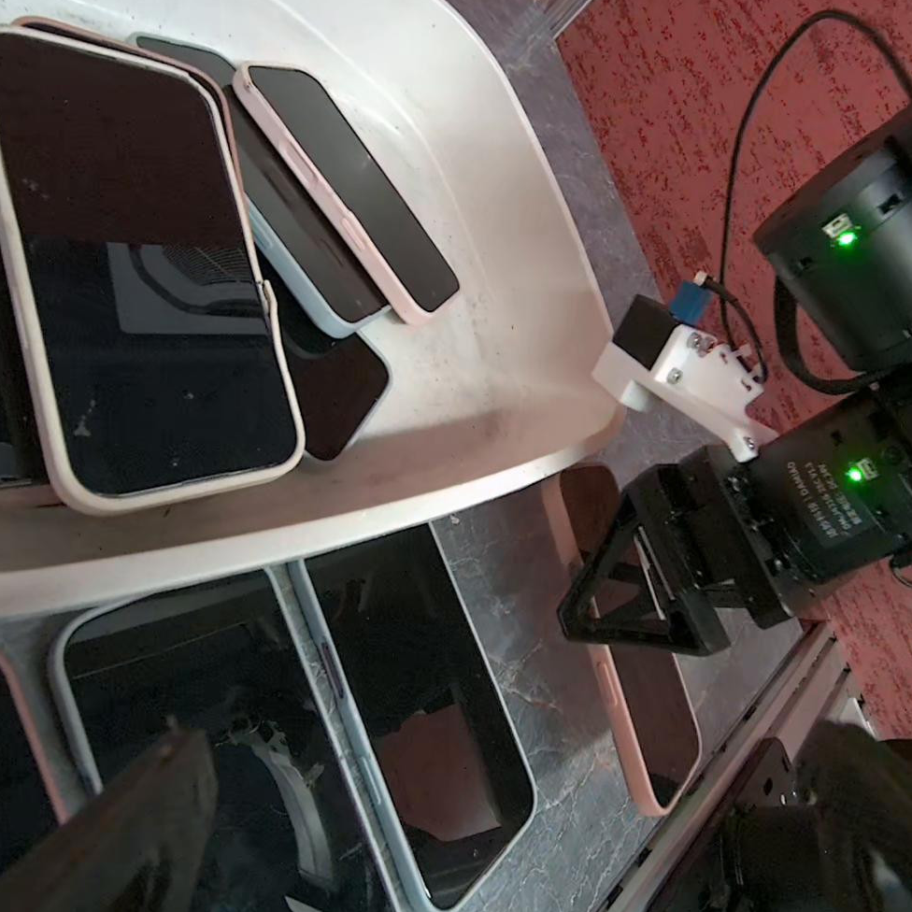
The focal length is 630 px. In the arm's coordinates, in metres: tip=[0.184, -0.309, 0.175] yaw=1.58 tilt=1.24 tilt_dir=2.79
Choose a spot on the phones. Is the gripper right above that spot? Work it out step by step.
Phones: at (419, 700)
Going straight down, the gripper lands at: (137, 818)
Offset right in the image ≈ 0.097 m
Offset up in the image ≈ 0.044 m
Image right, in the arm's axes = (cos(yaw), sin(yaw)) = (cos(1.58), sin(1.58)) = (-0.009, 1.000)
Image up, in the arm's axes = (-sin(yaw), cos(yaw)) = (-1.000, -0.009)
Move = offset right × image right + offset up × image up = 0.097 × (-0.009, 1.000) + 0.044 × (-1.000, -0.009) = (-0.045, 0.097) m
New position = tip + move = (0.184, -0.309) + (-0.045, 0.097) = (0.139, -0.212) m
Distance to move = √((-0.045)² + 0.097²) = 0.107 m
Lined up (within 0.02 m)? 0.107 ≥ 0.02, so no
